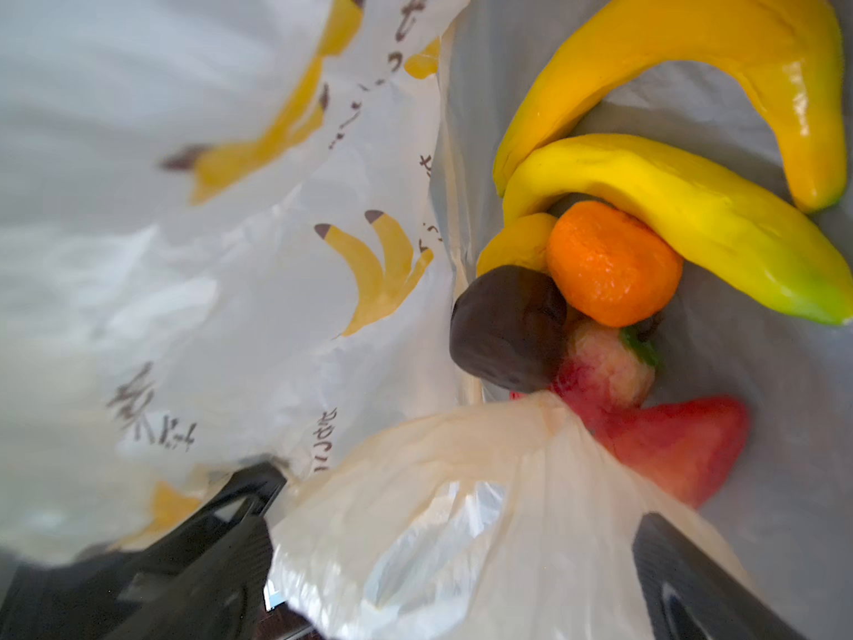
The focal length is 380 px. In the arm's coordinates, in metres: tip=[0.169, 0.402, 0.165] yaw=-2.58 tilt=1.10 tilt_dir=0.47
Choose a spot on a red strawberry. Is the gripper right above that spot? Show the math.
Red strawberry: at (681, 439)
Where the gripper would land: (766, 392)
Offset right in the image ≈ -0.009 m
Offset up in the image ≈ -0.017 m
Image right, in the arm's axes = (cos(yaw), sin(yaw)) = (cos(-2.58), sin(-2.58)) = (-0.846, -0.533)
Image up, in the arm's axes = (-sin(yaw), cos(yaw)) = (0.533, -0.846)
Move = offset right * image right + offset up * image up = -0.009 * (-0.846, -0.533) + (-0.017) * (0.533, -0.846) = (-0.001, 0.019) m
New position = tip + move = (0.169, 0.402) + (-0.001, 0.019) = (0.168, 0.421) m
Distance to move = sqrt((-0.001)^2 + 0.019^2) = 0.019 m
Lined up (within 0.02 m)? 0.019 < 0.02, so yes
